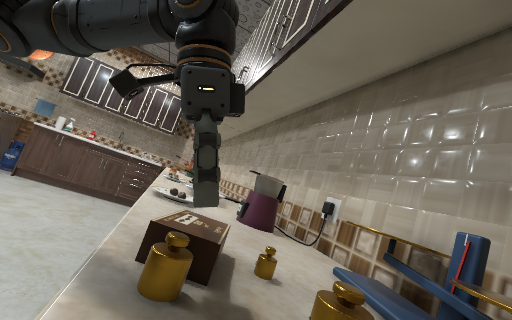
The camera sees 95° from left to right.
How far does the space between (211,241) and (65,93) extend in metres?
5.18

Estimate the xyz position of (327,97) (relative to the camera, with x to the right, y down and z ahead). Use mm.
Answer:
(339, -297, 1122)

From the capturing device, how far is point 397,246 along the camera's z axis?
578mm

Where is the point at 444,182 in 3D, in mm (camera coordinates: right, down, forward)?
(426, 51, 534)

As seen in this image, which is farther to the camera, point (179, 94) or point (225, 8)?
point (179, 94)

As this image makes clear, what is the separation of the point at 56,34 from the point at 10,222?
288.4 centimetres

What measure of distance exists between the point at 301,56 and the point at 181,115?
4252 millimetres

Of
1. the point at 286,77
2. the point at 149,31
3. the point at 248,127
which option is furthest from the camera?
the point at 248,127

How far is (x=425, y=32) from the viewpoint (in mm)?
611

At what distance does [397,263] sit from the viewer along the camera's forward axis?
0.45 metres

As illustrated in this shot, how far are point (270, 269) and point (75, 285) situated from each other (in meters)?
0.25

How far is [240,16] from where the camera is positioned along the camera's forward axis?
292.2 centimetres

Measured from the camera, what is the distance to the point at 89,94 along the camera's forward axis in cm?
423.3

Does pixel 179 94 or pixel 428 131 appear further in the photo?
pixel 179 94

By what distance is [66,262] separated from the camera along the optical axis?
1.89 meters

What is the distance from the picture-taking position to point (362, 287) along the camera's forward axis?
44.4cm

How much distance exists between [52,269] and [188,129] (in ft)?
12.12

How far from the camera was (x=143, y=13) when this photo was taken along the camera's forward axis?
28.0 cm

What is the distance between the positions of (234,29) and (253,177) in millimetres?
1451

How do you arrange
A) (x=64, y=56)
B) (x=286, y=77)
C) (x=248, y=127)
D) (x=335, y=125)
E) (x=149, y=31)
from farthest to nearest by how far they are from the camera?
1. (x=64, y=56)
2. (x=248, y=127)
3. (x=286, y=77)
4. (x=335, y=125)
5. (x=149, y=31)

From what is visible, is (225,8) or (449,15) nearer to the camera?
(225,8)

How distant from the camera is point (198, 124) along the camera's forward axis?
23.9 centimetres

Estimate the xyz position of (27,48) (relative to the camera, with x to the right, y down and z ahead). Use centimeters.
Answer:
(-34.6, -16.9, 35.9)
